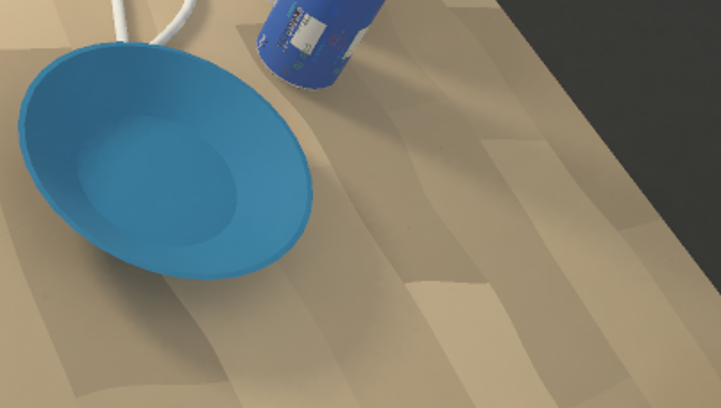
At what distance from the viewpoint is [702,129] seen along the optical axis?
2582 mm

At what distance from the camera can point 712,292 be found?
26.08 inches

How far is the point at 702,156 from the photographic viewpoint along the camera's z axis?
2503 mm

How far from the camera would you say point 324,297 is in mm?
515

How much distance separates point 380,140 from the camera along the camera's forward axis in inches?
24.03

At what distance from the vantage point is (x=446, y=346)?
20.94 inches

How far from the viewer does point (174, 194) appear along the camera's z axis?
0.507 m
